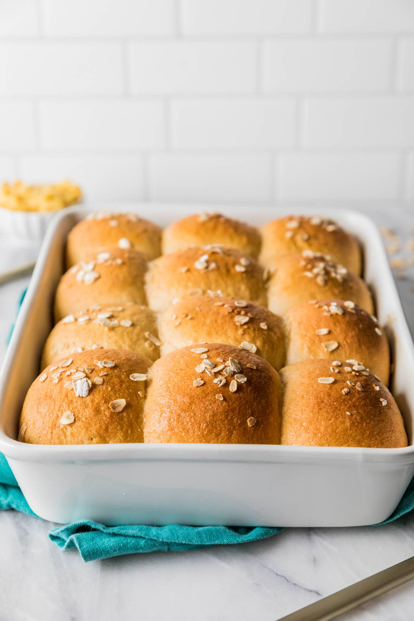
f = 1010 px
need width of the golden brown dinner roll located at 212,398
I'd estimate 73 millimetres.

Guess how far the batch of dinner rolls located at 214,336 is from the lens.
639 millimetres, roughly.

Estimate the true distance between the batch of dinner rolls located at 214,336 and the golden brown dinner roll located at 212,398.
Around 86 millimetres.

